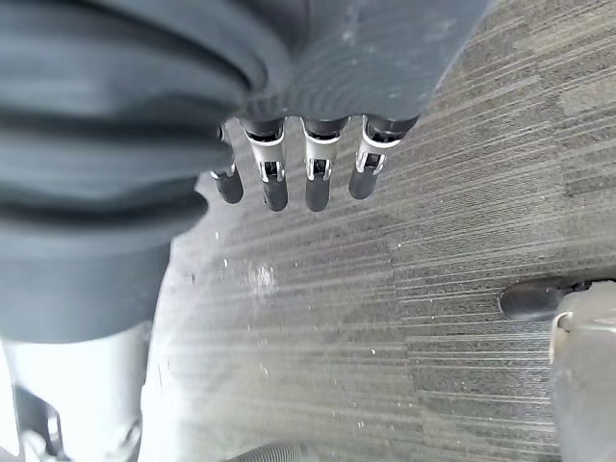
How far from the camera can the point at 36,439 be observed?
0.226 feet

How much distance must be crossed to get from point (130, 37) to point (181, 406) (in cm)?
117.7

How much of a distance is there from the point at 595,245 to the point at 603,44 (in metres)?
0.304

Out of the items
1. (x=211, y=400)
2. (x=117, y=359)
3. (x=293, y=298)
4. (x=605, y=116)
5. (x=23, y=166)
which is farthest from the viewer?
(x=211, y=400)

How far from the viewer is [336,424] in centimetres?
71.5

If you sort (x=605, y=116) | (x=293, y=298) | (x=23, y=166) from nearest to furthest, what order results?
(x=23, y=166) < (x=605, y=116) < (x=293, y=298)

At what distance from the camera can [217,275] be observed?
91.4 centimetres

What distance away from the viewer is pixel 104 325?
63mm

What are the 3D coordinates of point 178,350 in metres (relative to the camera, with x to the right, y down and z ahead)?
(-0.385, 0.345, 1.020)

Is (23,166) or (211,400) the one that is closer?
(23,166)

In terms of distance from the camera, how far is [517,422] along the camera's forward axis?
523mm

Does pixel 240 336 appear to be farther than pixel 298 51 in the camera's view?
Yes

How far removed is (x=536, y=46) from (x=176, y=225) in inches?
26.53

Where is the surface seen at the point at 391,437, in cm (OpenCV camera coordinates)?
(20.5, 40.0, 64.5)

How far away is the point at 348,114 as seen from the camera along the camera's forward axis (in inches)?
3.88

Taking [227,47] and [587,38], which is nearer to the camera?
[227,47]

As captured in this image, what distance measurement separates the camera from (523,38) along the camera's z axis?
49.5cm

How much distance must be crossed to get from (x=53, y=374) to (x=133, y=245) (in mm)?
31

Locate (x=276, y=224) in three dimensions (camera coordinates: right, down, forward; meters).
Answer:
(-0.044, -0.059, 0.785)

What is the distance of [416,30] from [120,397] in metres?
0.106

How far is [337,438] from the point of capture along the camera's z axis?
0.714 meters

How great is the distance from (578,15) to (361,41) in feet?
2.155

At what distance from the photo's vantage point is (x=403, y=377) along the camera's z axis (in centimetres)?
62.5
